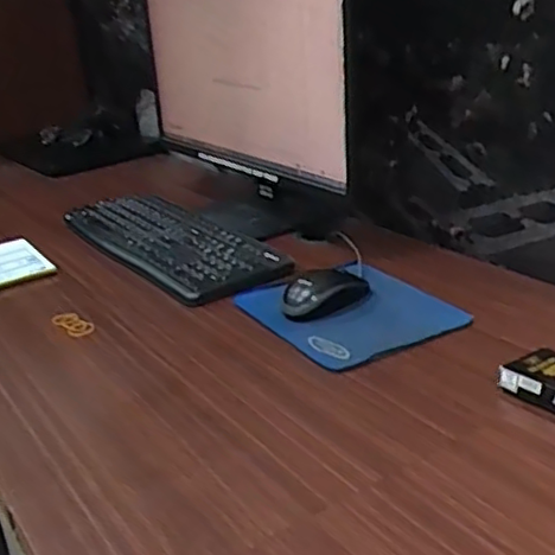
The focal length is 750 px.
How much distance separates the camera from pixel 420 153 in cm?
101.4

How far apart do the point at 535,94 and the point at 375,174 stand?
284 mm

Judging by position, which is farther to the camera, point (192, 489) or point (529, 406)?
point (529, 406)

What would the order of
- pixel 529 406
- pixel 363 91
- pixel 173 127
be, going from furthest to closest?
1. pixel 173 127
2. pixel 363 91
3. pixel 529 406

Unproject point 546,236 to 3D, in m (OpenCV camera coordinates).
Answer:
(0.306, -0.046, 0.865)

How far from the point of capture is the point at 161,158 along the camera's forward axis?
5.554 feet

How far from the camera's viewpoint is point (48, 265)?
103.7cm

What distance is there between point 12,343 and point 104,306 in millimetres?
209

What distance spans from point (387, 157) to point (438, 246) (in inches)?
5.76

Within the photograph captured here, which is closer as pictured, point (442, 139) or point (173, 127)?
point (442, 139)

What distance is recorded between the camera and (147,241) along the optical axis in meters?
1.042

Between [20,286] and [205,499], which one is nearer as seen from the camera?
[205,499]

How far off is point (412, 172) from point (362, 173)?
0.249 ft

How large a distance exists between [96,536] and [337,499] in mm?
172

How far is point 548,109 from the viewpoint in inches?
32.07

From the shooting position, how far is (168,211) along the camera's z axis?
1160mm

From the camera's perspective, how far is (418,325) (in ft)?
2.499

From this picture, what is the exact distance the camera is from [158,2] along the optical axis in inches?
46.39

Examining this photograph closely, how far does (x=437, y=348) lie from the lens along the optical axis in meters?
0.731

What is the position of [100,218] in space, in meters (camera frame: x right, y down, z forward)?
(-0.269, -0.089, 1.139)

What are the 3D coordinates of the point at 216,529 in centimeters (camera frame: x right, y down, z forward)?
(-4.2, 17.5, 51.4)

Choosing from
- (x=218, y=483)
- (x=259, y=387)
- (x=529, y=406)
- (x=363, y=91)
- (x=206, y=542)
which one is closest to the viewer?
(x=206, y=542)

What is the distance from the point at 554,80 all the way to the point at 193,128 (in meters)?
0.628
